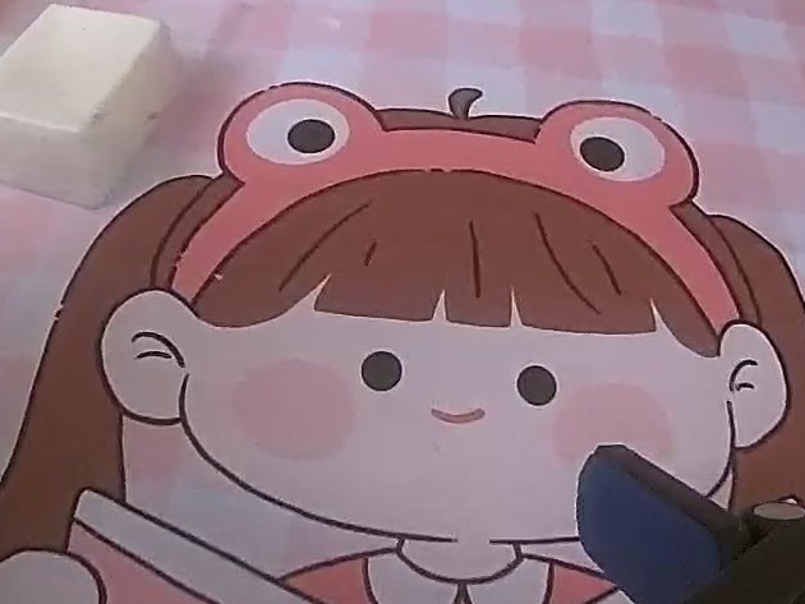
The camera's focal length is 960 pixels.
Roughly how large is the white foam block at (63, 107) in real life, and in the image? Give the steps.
True size ≈ 5.8 cm
Endpoints: (14, 186), (122, 14)
Size in pixels = √((122 - 14)² + (186 - 14)²) = 203 px
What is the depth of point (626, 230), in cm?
24.8
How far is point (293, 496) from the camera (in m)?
0.199
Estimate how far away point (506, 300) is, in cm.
23.4
